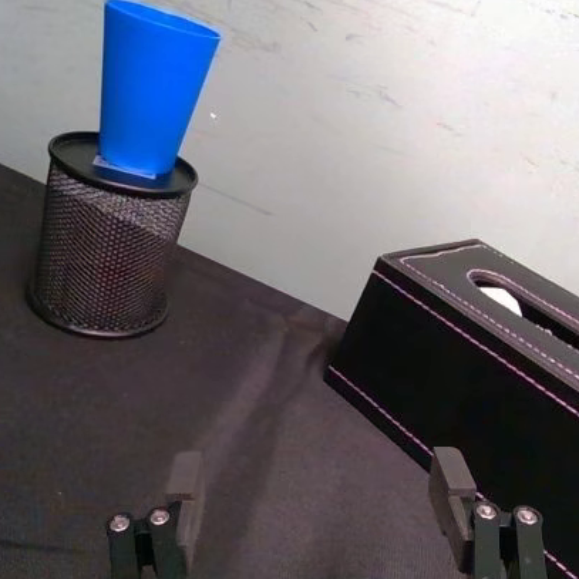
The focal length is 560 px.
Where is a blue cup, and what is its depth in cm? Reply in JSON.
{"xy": [158, 53], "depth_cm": 28.1}
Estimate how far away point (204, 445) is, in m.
0.287
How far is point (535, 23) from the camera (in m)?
0.541
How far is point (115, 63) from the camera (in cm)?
28.8
